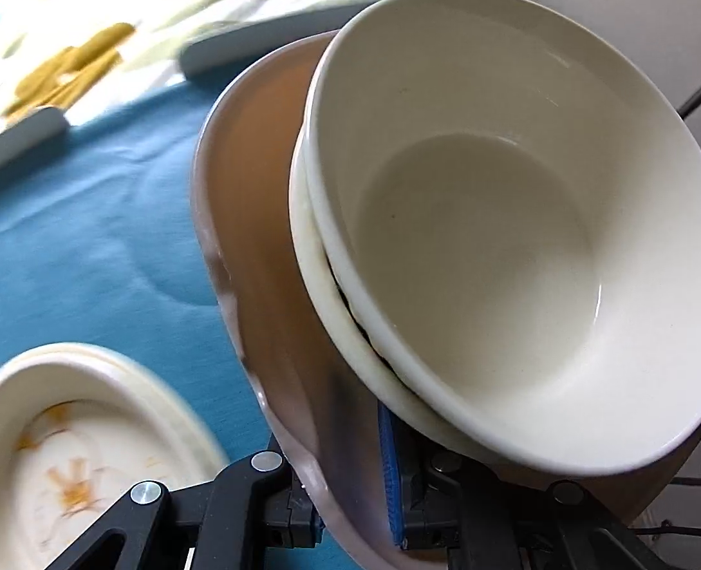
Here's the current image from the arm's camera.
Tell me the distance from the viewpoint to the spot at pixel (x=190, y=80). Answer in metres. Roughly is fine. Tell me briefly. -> Estimated at 0.28 meters.
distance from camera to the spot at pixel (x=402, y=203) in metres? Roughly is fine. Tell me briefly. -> The spot at pixel (x=402, y=203) sits about 0.12 meters away.
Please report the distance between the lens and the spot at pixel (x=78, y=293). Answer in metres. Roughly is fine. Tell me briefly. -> Around 0.22 meters.
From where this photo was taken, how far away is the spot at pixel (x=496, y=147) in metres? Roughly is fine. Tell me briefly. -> 0.12 meters, roughly.
